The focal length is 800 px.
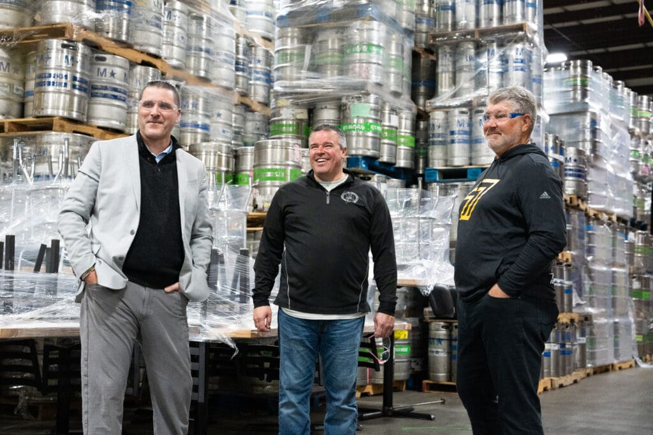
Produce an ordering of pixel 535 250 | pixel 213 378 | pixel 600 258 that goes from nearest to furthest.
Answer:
1. pixel 535 250
2. pixel 213 378
3. pixel 600 258

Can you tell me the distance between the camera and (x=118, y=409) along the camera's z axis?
9.35 ft

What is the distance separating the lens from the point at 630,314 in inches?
423

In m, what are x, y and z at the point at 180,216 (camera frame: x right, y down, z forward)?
(-0.55, 0.00, 3.02)

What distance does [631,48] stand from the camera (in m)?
17.2

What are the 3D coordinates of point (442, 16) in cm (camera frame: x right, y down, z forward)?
(119, -205, 812)

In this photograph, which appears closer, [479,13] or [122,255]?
[122,255]

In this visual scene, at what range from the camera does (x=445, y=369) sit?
24.6ft

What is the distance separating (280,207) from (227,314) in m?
1.21

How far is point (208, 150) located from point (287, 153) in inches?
28.5

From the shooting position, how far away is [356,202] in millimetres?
3420

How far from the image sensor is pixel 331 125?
11.6 ft

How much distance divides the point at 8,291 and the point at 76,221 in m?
1.28

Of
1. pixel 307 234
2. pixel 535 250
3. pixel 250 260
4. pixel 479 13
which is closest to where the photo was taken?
pixel 535 250

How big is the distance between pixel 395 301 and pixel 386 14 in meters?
4.51

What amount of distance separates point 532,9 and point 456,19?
75 centimetres

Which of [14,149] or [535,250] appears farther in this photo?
[14,149]

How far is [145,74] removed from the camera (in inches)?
252

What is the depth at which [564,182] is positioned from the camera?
28.3 feet

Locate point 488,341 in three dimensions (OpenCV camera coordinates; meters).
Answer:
(0.59, 0.46, 2.92)

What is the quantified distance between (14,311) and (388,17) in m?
4.71

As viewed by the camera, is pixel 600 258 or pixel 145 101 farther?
pixel 600 258

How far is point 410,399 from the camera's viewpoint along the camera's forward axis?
23.0ft
